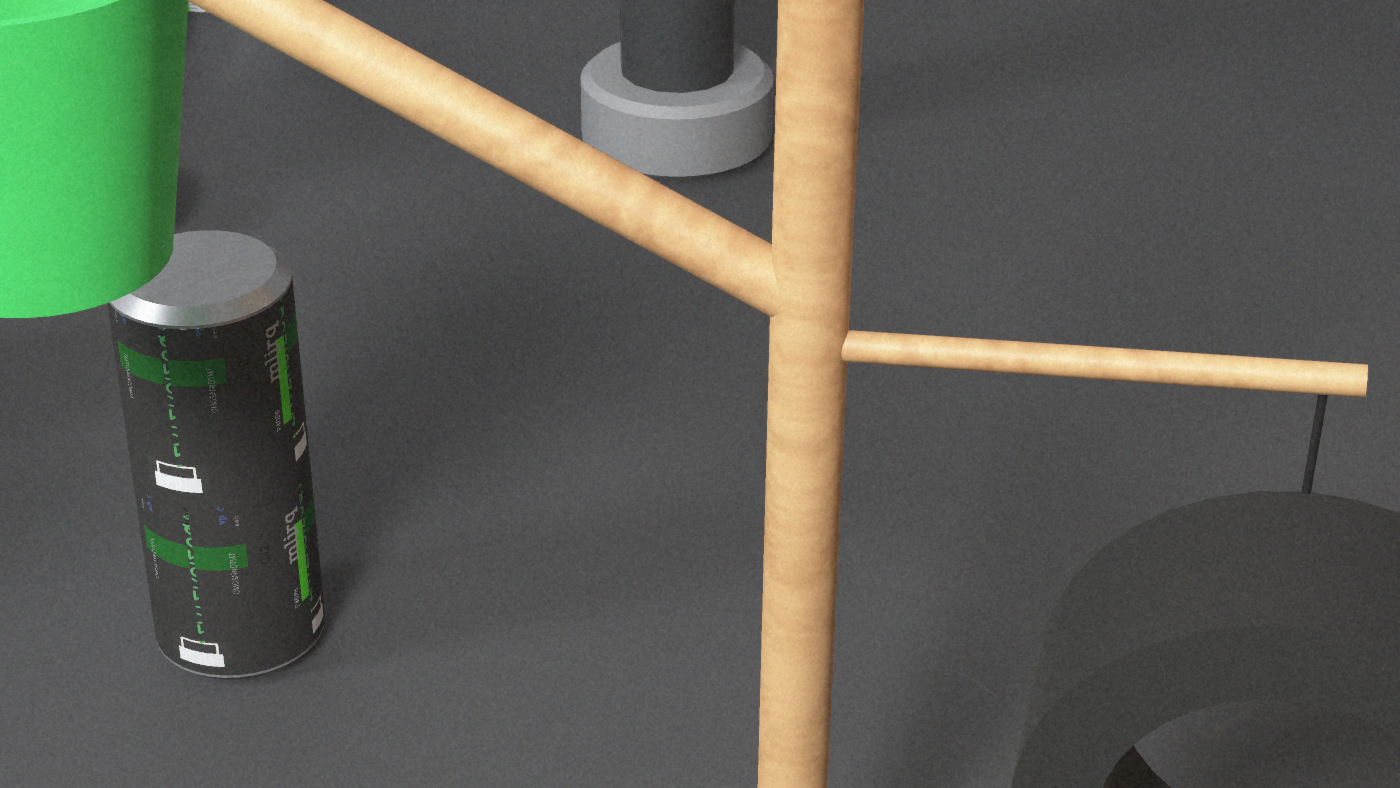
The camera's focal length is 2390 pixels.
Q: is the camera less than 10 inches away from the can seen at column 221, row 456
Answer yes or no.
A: no
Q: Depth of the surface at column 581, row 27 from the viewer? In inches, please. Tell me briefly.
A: It's about 46.0 inches away.
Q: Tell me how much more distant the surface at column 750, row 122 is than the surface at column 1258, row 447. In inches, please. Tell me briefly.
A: Looks like 6.7 inches.
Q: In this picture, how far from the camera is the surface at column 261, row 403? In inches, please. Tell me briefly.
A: Approximately 27.3 inches.
